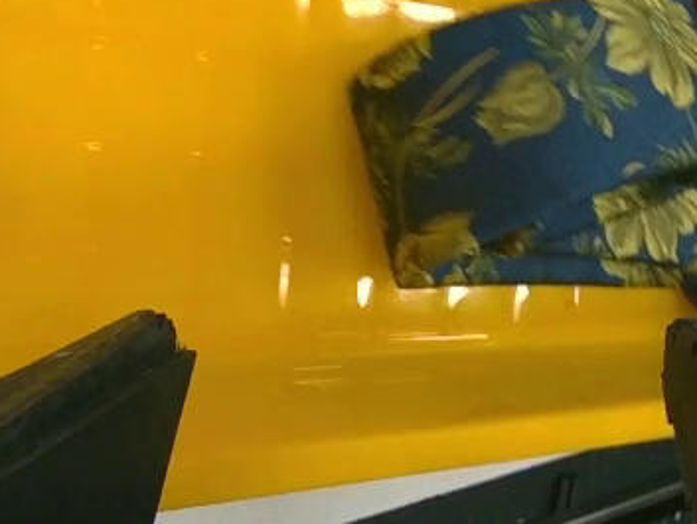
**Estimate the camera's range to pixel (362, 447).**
about 20.7 cm

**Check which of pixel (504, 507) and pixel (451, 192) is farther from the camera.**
pixel (504, 507)

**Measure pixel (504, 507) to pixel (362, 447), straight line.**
about 12.9 cm

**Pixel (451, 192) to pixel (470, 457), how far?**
about 6.7 cm

